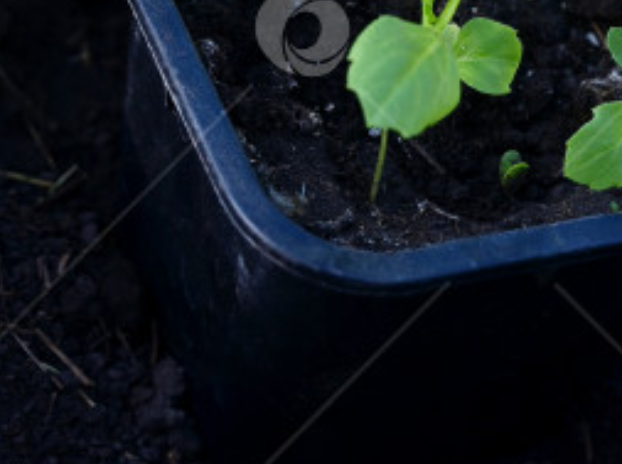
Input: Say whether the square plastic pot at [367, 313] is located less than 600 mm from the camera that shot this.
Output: Yep.
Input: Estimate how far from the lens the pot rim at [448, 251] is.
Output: About 16.5 in.
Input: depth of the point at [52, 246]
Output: About 19.6 in.
